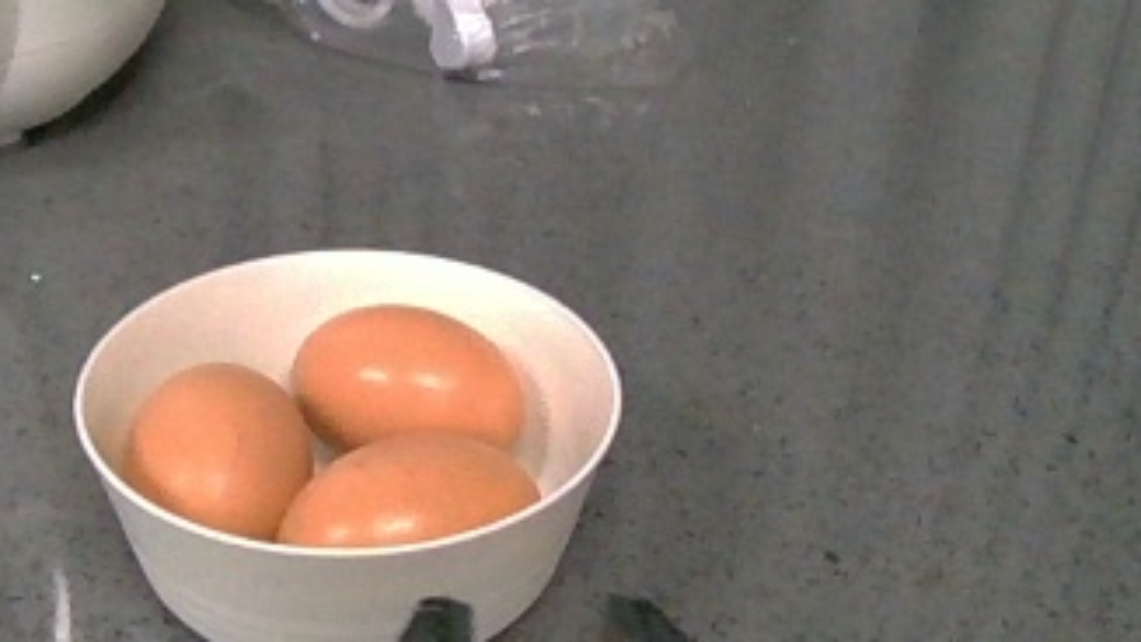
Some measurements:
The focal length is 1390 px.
Input: Claim one says the bowl at pixel x=284, y=605 is the smaller object; claim two says the brown egg at pixel x=406, y=490 is the smaller object. Which is right, claim one or claim two? Return JSON.
Output: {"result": "claim two"}
Input: Along a one-metre shelf, which could you line up fewer of, end to end: the bowl at pixel x=284, y=605 or the brown egg at pixel x=406, y=490? Return JSON.
Output: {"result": "the bowl"}
